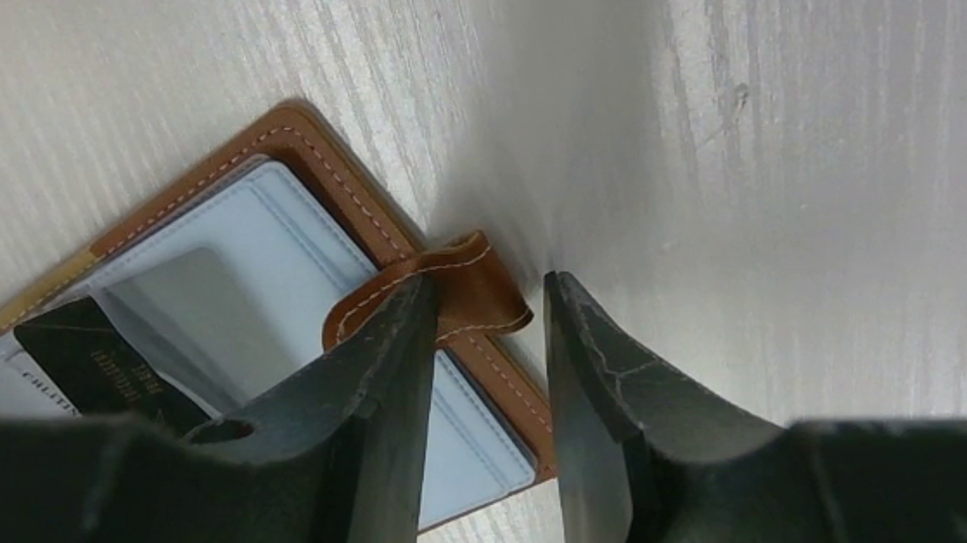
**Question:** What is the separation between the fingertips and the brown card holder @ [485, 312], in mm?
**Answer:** 7 millimeters

